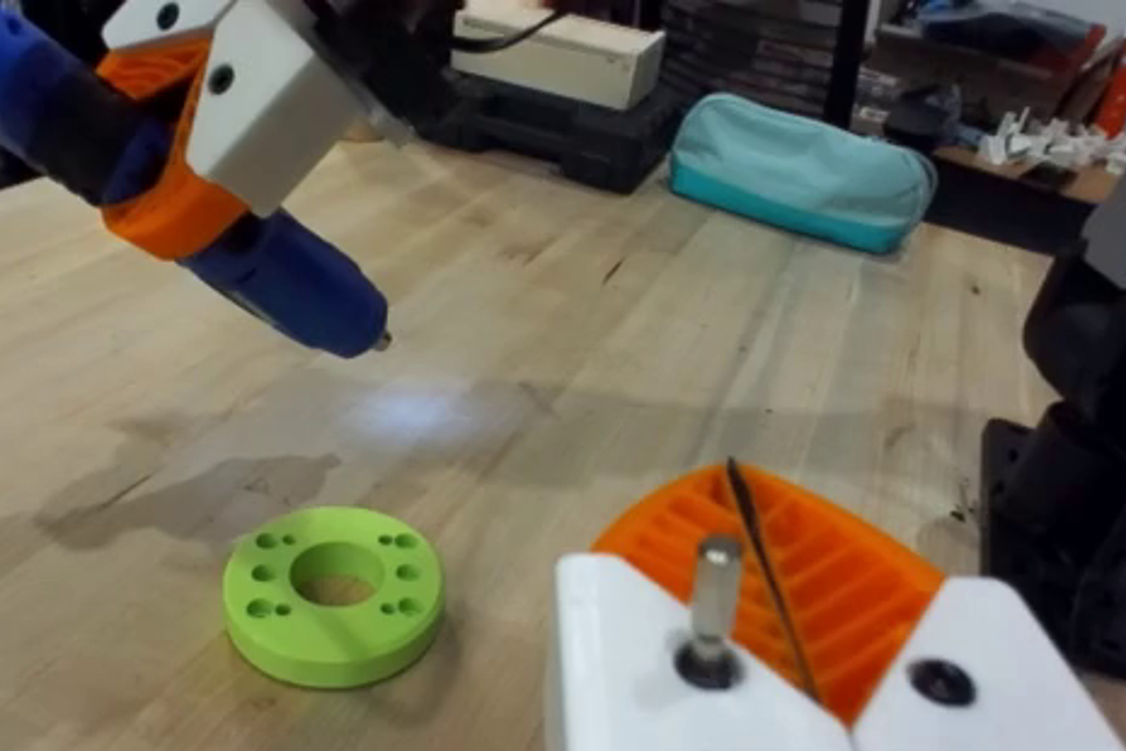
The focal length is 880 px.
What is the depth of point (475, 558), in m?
0.403
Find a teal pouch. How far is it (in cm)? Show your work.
Position in the image: (802, 170)
Edge pixels: (676, 136), (924, 213)
Span in pixels = sqrt((924 - 676)^2 + (213 - 136)^2) = 260 px
Real span: about 23.4 cm
Distance = focal length * real span / span in pixels = 880 * 23.4 / 260 = 79.2 cm
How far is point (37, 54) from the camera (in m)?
0.253
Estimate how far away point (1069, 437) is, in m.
0.431
